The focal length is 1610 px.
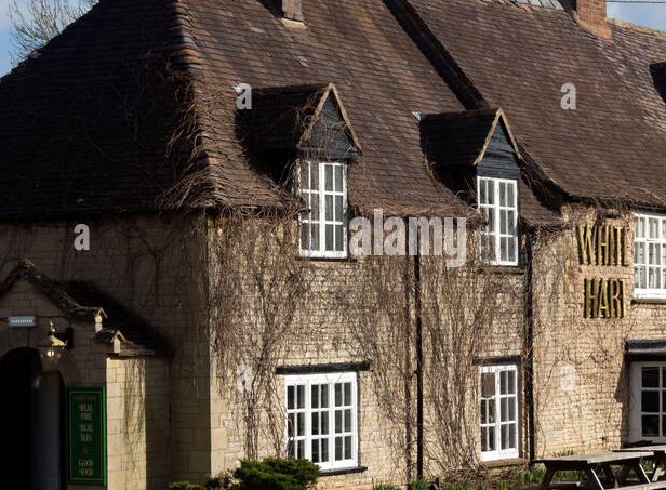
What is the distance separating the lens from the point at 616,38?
34.4 meters

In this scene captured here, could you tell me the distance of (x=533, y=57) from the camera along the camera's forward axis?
30823 mm

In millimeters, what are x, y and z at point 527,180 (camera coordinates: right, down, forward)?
(3240, -1084, 26730)

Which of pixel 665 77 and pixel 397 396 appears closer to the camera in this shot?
pixel 397 396

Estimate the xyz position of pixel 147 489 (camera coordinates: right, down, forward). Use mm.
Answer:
(-2406, 3173, 20899)

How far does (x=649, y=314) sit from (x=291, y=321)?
9053mm

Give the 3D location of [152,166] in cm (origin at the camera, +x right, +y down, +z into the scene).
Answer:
(-240, -105, 2166)

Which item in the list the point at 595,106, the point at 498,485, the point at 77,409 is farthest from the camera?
the point at 595,106

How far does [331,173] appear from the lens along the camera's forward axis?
2273cm

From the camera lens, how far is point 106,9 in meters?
24.7

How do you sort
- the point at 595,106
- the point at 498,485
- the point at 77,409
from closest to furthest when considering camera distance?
the point at 77,409, the point at 498,485, the point at 595,106

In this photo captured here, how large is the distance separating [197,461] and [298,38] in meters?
7.82

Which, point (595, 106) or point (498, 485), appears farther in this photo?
point (595, 106)

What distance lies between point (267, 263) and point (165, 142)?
214cm

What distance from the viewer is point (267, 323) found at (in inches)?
849

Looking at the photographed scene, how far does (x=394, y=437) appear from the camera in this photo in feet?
77.1

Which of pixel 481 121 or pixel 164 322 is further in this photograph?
pixel 481 121

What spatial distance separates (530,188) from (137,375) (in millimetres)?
8687

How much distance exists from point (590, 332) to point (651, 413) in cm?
223

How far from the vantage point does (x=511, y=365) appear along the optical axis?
25.6 m

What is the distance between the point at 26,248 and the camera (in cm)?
2251

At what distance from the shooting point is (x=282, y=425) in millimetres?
21809

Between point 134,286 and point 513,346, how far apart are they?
22.3ft
